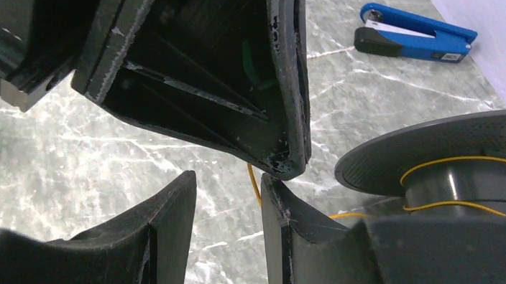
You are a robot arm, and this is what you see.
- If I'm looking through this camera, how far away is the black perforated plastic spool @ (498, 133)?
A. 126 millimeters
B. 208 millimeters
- B. 208 millimeters
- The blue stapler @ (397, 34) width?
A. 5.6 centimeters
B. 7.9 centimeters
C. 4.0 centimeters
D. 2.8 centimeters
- A. 5.6 centimeters
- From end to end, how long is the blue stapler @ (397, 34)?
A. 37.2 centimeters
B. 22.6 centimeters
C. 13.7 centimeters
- C. 13.7 centimeters
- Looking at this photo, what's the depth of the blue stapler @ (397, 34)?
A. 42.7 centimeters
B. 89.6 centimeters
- A. 42.7 centimeters
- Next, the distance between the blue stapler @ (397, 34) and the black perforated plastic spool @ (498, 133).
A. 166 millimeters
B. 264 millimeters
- B. 264 millimeters
